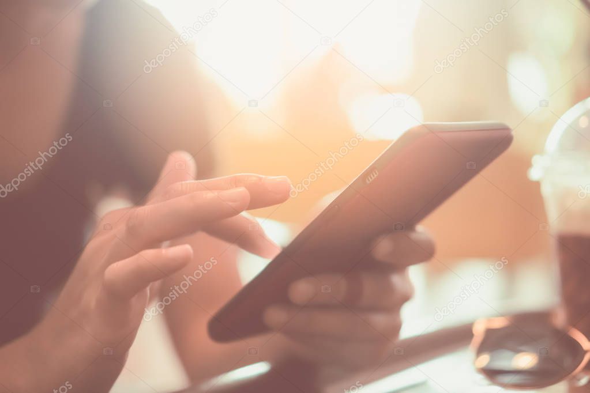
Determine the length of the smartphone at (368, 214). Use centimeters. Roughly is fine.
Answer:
15 centimeters
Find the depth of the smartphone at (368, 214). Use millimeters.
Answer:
224 millimeters
